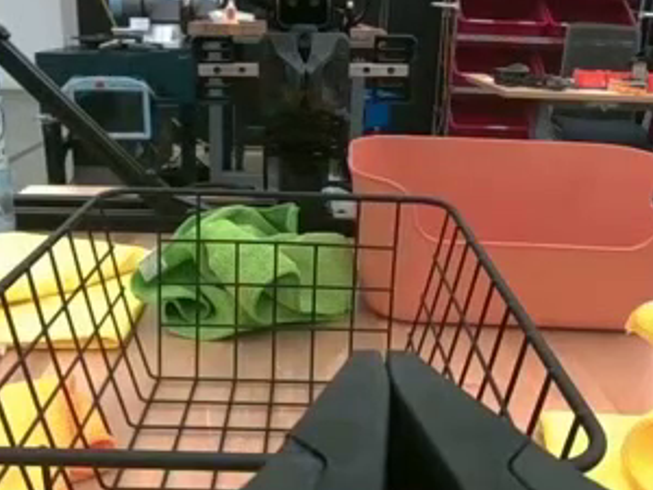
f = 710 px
So which is further, the spot at pixel (588, 454) or the spot at pixel (94, 75)?
Answer: The spot at pixel (94, 75).
Which has the larger distance to the camera, the spot at pixel (57, 173) or the spot at pixel (96, 308)?
Answer: The spot at pixel (57, 173).
From this vantage point, how far off is the spot at pixel (168, 68), in feet? Roughly is fine.
Answer: Roughly 8 ft.
Is the spot at pixel (225, 120) nearer to the camera than the spot at pixel (412, 268), or the other way round?
Answer: The spot at pixel (412, 268).
